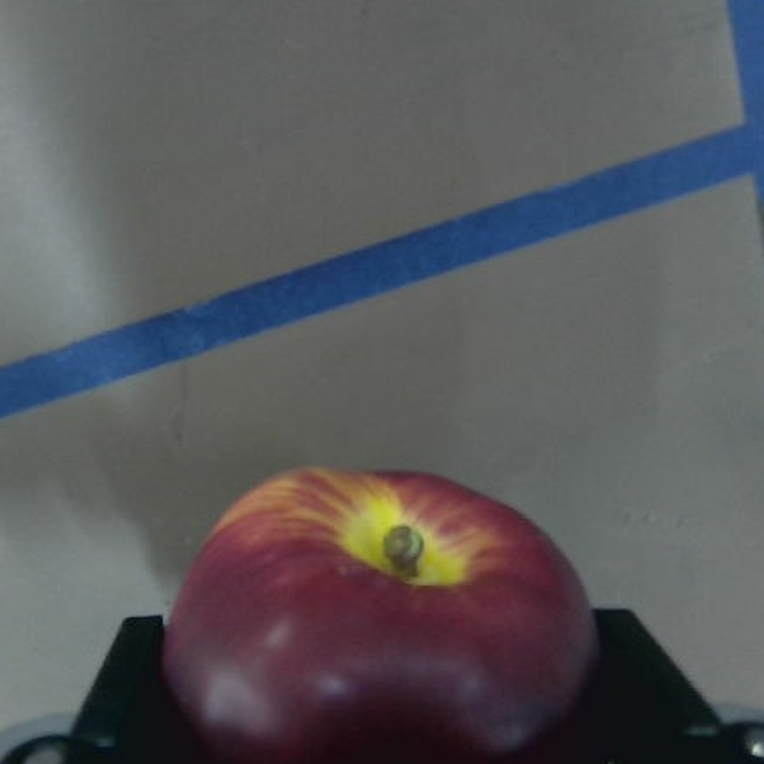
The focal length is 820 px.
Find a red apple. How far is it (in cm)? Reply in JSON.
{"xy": [366, 619], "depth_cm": 11.7}
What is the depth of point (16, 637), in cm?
17.3
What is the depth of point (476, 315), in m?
0.16
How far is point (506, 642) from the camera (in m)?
0.12
